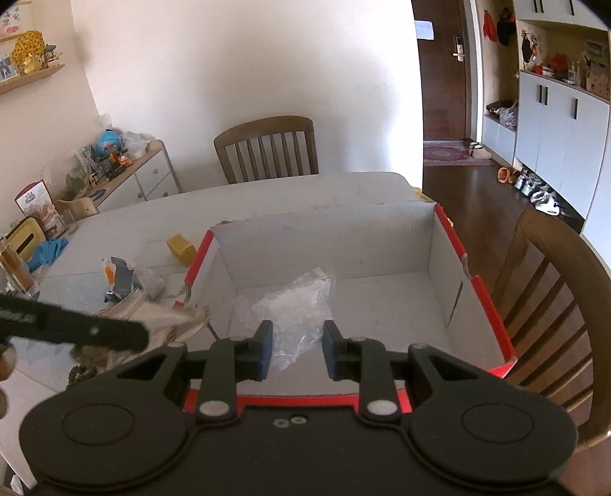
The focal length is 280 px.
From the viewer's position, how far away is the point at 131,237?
607mm

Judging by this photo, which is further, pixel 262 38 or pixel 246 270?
pixel 262 38

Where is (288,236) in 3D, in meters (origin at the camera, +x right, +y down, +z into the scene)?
(-0.012, -0.029, 0.343)

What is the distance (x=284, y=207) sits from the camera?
0.560 metres

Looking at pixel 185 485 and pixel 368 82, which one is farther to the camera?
pixel 368 82

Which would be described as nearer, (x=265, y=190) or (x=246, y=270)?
(x=246, y=270)

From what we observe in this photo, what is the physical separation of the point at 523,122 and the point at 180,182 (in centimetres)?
253.6

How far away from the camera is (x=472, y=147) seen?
7.408 ft

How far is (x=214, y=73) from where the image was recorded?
3.370ft

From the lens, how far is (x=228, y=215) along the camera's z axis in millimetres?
580

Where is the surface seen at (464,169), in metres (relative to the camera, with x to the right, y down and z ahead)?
(1.480, -0.813, 2.139)

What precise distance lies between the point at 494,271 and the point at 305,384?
1448 mm

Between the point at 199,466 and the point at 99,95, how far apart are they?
170.4cm

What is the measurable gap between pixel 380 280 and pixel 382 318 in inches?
2.42

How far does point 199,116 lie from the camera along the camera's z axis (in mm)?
1169

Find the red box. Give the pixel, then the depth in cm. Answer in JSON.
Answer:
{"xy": [487, 306], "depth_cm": 18.8}

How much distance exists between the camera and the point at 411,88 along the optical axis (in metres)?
1.030

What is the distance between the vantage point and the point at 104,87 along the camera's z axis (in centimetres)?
101.4
